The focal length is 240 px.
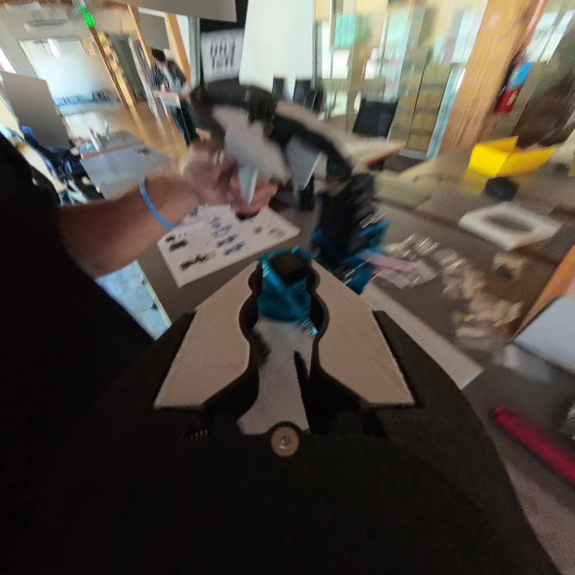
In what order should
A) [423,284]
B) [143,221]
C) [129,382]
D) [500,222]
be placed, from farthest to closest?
[500,222], [423,284], [143,221], [129,382]

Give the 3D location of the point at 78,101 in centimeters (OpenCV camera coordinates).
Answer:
(-420.2, -374.3, 485.9)

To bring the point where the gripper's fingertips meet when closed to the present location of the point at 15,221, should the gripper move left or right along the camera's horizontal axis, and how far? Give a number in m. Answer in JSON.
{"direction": "left", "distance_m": 0.176}

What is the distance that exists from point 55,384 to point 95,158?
3729 millimetres

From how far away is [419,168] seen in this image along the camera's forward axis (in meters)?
1.472

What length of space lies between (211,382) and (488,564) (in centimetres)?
6.2

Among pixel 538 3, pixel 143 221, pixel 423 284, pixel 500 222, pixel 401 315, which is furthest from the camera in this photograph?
pixel 538 3

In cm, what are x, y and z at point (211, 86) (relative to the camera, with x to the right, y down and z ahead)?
(-6.8, -18.0, 21.6)

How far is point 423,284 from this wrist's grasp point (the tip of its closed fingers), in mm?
351

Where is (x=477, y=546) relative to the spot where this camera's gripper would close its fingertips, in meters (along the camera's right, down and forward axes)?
(0.031, 0.056, -0.114)

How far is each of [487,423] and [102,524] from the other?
350 mm

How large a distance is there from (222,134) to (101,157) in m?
3.657

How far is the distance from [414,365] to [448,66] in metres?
4.756

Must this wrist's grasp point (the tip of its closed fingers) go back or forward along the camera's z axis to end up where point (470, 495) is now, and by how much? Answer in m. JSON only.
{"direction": "back", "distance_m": 0.105}

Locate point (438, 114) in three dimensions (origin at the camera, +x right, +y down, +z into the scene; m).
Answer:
(2.181, -2.502, 3.490)

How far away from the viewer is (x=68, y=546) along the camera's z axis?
0.039 m

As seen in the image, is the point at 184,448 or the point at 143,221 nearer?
the point at 184,448

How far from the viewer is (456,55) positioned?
307.9cm

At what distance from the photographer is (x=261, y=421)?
27.9cm

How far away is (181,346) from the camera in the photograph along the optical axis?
79 millimetres

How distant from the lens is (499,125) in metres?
2.957

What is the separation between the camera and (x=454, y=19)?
2.958m

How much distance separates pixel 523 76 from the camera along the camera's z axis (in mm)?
1768

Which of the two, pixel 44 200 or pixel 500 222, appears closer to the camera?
pixel 44 200

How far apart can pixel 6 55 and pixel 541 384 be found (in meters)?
7.884

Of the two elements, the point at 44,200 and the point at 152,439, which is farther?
the point at 44,200

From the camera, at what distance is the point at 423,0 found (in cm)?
307.9
